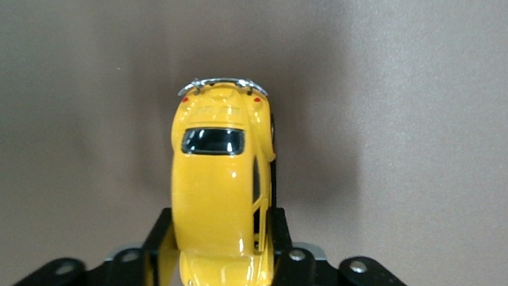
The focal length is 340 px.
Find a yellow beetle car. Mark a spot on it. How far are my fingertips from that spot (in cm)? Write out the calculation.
Where the fingertips would meet: pixel (222, 226), depth: about 16.4 cm
Yellow beetle car: pixel (222, 123), depth: about 13.3 cm
Ahead = object depth - fingertip depth = 13.3 - 16.4 = -3.1 cm
Right of the fingertips: about 0.2 cm
Down from the fingertips: about -5.2 cm
Straight-line distance = sqrt(ahead^2 + right^2 + down^2) = sqrt((-3.1)^2 + 0.2^2 + (-5.2)^2) = 6.1 cm
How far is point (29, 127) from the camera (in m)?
0.181
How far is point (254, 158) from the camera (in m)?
0.135
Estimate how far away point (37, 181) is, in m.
0.186
